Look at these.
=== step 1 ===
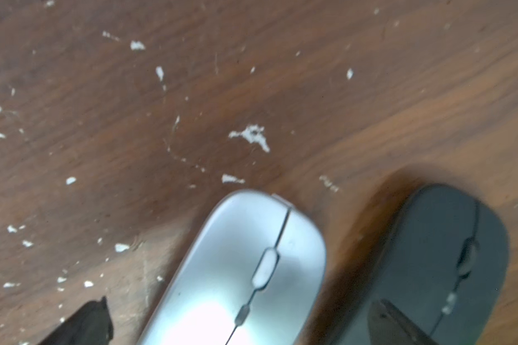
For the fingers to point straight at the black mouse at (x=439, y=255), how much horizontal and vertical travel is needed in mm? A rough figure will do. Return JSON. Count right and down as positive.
{"right_mm": 88, "down_mm": -1}
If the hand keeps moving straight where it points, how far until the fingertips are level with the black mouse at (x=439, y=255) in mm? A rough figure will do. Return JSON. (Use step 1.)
{"estimate_mm": 29}
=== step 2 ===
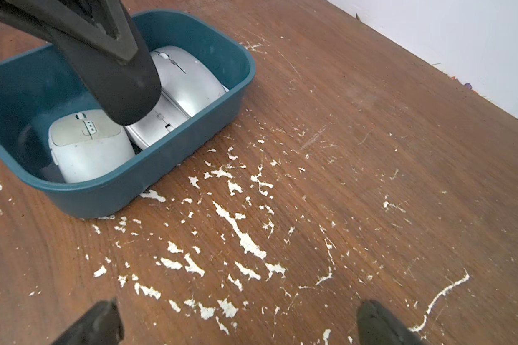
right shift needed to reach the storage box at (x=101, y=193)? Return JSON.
{"estimate": false}
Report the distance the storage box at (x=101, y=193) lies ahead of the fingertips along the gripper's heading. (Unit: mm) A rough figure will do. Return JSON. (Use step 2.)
{"estimate_mm": 113}
